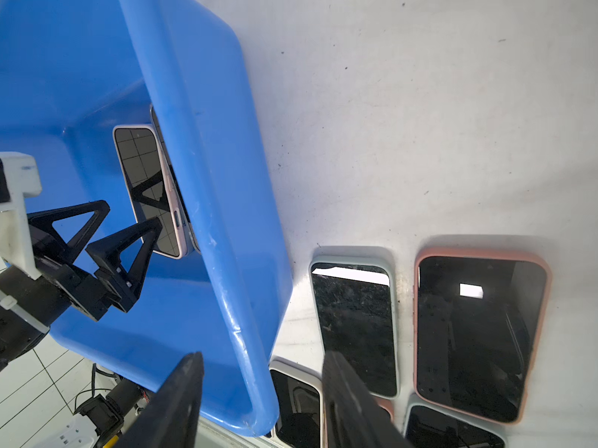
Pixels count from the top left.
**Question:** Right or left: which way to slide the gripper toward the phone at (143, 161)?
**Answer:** left

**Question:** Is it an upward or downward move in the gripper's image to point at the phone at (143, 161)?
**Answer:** up

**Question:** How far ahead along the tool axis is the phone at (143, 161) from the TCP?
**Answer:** 24.2 cm

